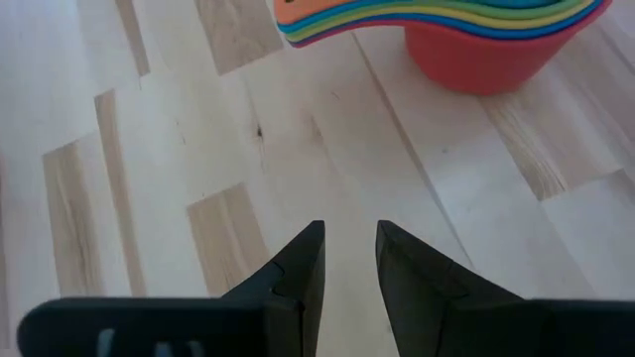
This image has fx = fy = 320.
I want to know how far pixel 337,247 is from the camera.
=> The z-distance from the camera to pixel 337,247 is 16.9 cm.
Roughly how much farther back than pixel 476,34 is pixel 538,146?
=> Pixel 538,146 is more remote from the camera than pixel 476,34 by 3.7 cm.
Work out whether pixel 280,188 or pixel 112,23 is the more distant one.
=> Seen from the camera, of pixel 280,188 and pixel 112,23 the further one is pixel 112,23.
what is distance of pixel 193,241 to the camera
=> The distance from the camera to pixel 193,241 is 18.2 cm.
Is pixel 514,326 more distant from the camera than 2.2 cm? (yes/no)
=> yes
